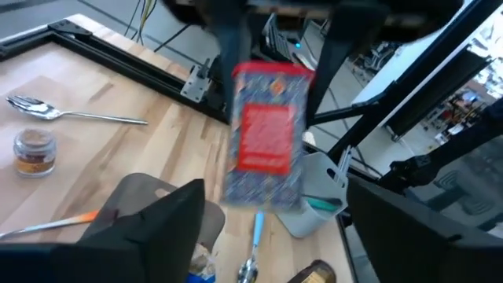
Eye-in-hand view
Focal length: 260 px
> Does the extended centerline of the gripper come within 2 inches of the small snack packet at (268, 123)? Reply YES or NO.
YES.
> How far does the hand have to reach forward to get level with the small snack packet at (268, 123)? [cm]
3.6
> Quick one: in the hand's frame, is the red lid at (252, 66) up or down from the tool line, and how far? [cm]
up 4.8
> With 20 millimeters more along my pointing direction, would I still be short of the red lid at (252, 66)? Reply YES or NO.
YES.
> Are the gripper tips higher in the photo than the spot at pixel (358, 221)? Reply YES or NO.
YES.
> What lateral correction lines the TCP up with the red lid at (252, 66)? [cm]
left 1.1
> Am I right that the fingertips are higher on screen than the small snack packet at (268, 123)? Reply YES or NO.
NO.
